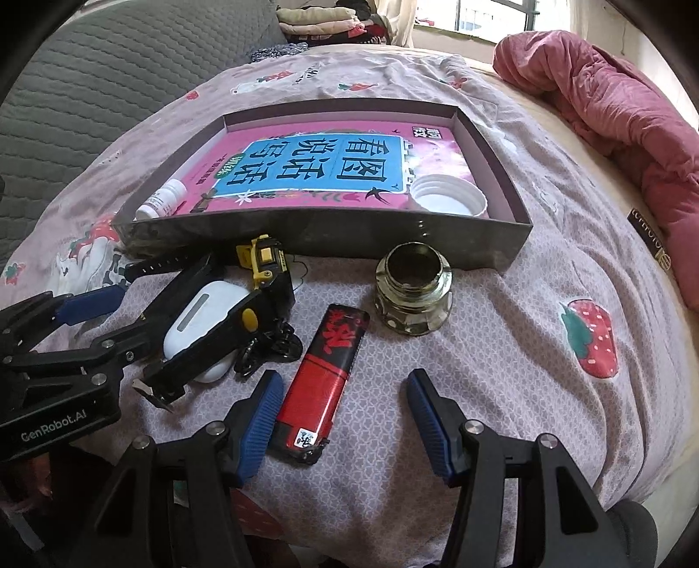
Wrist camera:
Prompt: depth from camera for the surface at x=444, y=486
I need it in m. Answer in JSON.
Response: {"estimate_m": 0.091}

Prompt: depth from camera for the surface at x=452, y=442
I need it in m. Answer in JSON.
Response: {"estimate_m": 0.069}

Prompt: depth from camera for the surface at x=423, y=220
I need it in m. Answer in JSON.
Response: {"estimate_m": 0.122}

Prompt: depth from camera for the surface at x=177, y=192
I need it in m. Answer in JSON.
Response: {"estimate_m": 0.178}

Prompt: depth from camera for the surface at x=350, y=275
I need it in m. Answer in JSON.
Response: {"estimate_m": 0.151}

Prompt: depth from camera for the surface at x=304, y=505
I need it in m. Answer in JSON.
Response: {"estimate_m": 0.094}

